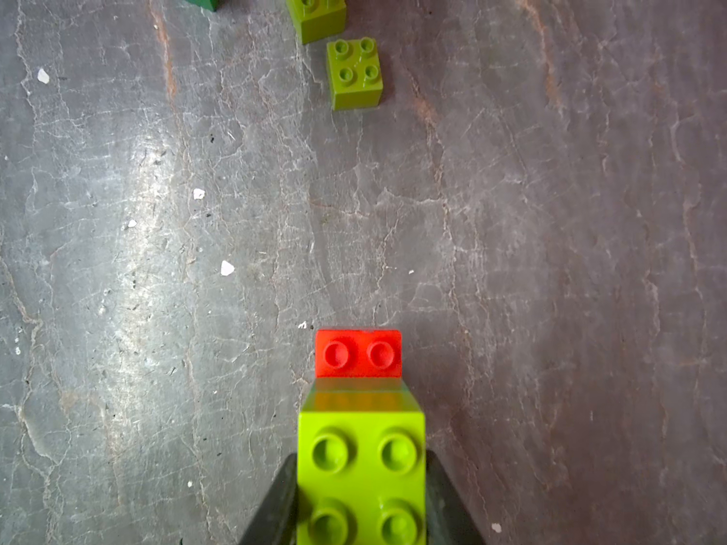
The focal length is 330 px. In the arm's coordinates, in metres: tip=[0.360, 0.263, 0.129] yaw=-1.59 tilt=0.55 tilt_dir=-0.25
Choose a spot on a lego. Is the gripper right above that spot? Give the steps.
Lego: at (354, 71)
Going straight down, the gripper lands at: (353, 470)
Gap right in the picture: about 0.012 m
Gap up in the picture: about 0.183 m
Picture right, in the arm's axes = (cos(yaw), sin(yaw)) = (cos(-1.59), sin(-1.59)) = (-0.019, -1.000)
Picture up, in the arm's axes = (-sin(yaw), cos(yaw)) = (1.000, -0.019)
Move = gap right * picture right + gap up * picture up = 0.012 * (-0.019, -1.000) + 0.183 * (1.000, -0.019) = (0.183, -0.015) m
New position = tip + move = (0.360, 0.263) + (0.183, -0.015) = (0.543, 0.248) m
Distance to move = sqrt(0.183^2 + (-0.015)^2) = 0.184 m
Lined up (within 0.02 m)? 0.184 >= 0.02, so no
